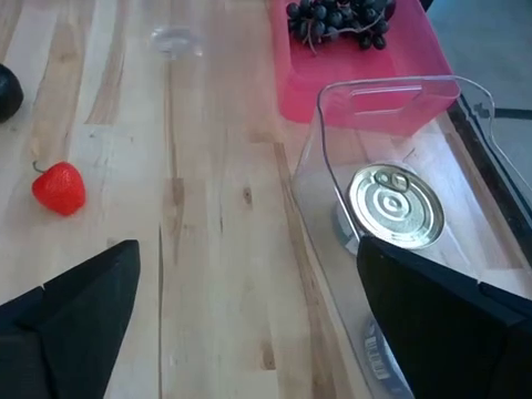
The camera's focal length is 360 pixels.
How should I move, left or right, to get my gripper in line with the tin can seen at (394, 201)?
right

Would moving the gripper 8.5 centimetres in its pointing direction leave it still before the tin can seen at (394, 201)? Return a boolean.
true

